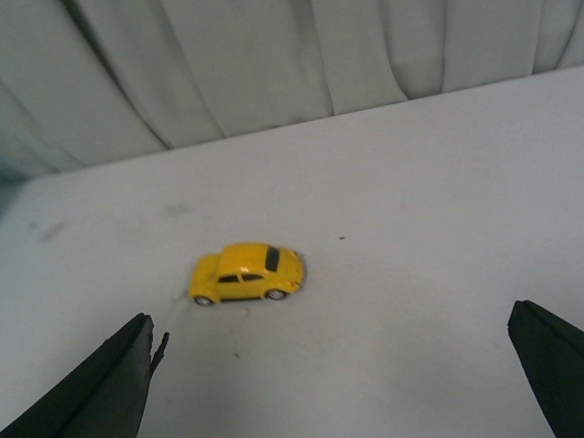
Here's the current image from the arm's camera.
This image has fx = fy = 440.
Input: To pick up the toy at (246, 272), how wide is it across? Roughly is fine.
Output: Around 2 in
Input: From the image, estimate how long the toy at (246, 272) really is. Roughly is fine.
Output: Around 4 in
